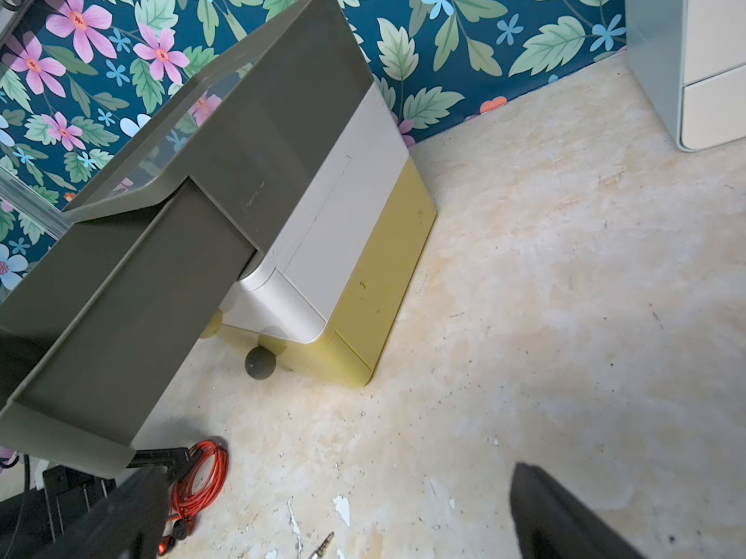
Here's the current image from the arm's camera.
**Question:** Which way should the end effector shift to line up with the drawer at x=731, y=6, left or right?
**Answer:** right

**Question:** To aim straight at the drawer at x=731, y=6, how far up or down in the gripper's own frame should the gripper travel?
**Answer:** About 12.5cm up.

**Question:** Would the drawer at x=731, y=6 remain out ahead of the end effector after it moves 8cm forward? (Y/N)
**Answer:** Y.

